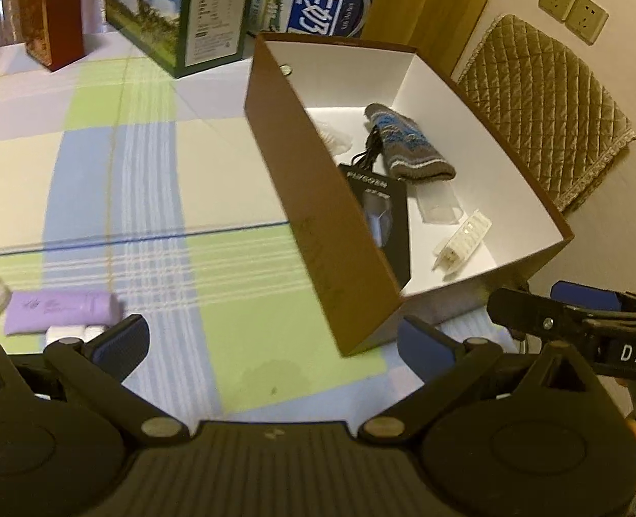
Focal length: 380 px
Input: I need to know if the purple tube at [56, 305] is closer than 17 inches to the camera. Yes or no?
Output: Yes.
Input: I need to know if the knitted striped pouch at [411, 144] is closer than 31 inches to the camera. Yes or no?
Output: Yes.
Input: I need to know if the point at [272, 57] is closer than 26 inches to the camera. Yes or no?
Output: Yes.
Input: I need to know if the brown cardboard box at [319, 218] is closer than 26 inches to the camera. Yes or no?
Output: Yes.
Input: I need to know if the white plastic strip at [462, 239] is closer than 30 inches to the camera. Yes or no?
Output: Yes.
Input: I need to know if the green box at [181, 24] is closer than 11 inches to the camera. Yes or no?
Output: No.
